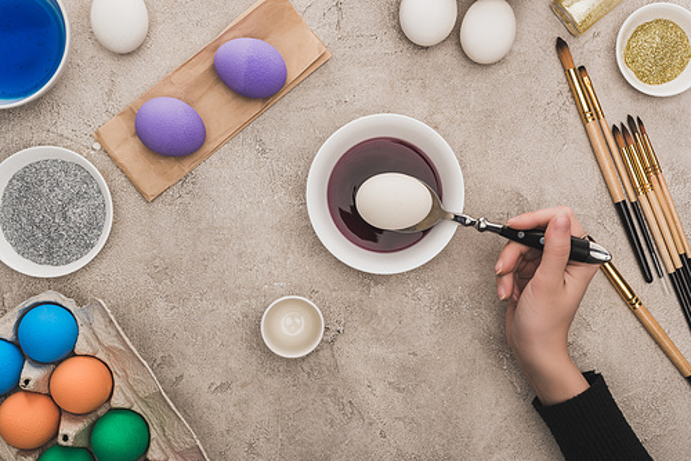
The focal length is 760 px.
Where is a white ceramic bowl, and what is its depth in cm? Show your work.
Position in the image: (379, 131)
Endpoints: (360, 269), (406, 118)
Size in the image = sqrt((406 - 360)**2 + (269 - 118)**2) = 158 px
Physical size ~ 11.8 cm
Distance from the camera = focal length * physical size / size in the image = 760 * 11.8 / 158 = 56.8 cm
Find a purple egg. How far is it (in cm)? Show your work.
Position in the image: (250, 68)
Endpoints: (216, 53), (285, 82)
Size in the image = sqrt((285 - 216)**2 + (82 - 53)**2) = 75 px
Physical size ~ 5.7 cm
Distance from the camera = focal length * physical size / size in the image = 760 * 5.7 / 75 = 57.8 cm
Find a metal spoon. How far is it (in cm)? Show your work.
Position in the image: (509, 233)
Endpoints: (395, 231), (611, 256)
Size in the image = sqrt((611 - 395)**2 + (256 - 231)**2) = 217 px
Physical size ~ 15.4 cm
Distance from the camera = focal length * physical size / size in the image = 760 * 15.4 / 217 = 53.9 cm
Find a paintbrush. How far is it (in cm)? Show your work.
Position in the image: (601, 156)
Endpoints: (560, 37), (651, 280)
Size in the image = sqrt((651 - 560)**2 + (280 - 37)**2) = 259 px
Physical size ~ 20.8 cm
Distance from the camera = focal length * physical size / size in the image = 760 * 20.8 / 259 = 61.0 cm
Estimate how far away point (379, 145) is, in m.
0.576
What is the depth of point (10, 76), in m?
0.586
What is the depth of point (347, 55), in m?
0.610
